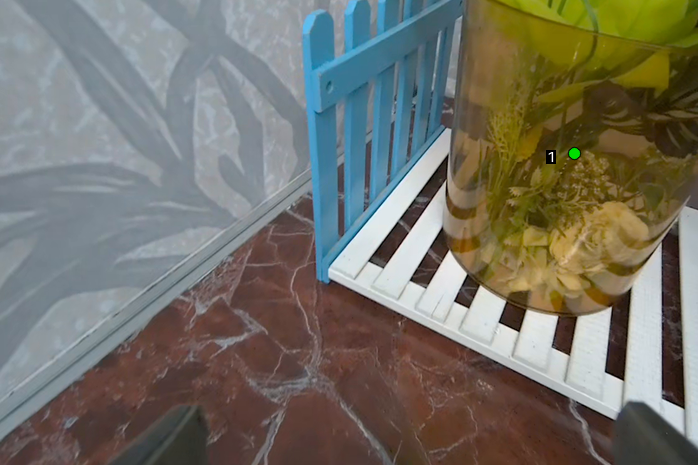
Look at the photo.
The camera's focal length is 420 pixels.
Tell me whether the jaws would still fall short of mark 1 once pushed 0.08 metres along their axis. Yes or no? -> yes
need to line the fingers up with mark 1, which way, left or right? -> Right, judging by the image.
